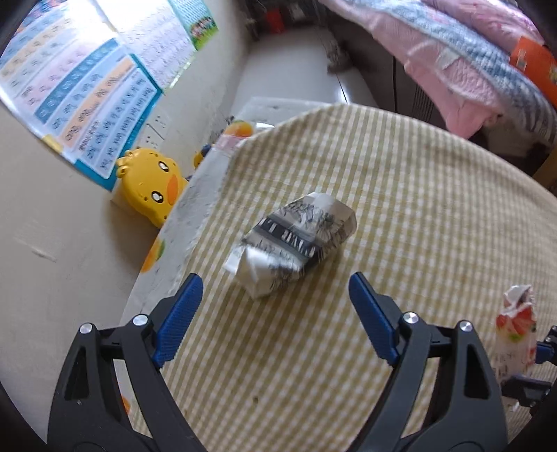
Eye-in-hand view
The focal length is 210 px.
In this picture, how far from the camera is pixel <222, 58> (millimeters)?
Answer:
967
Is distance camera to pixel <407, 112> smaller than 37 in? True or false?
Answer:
True
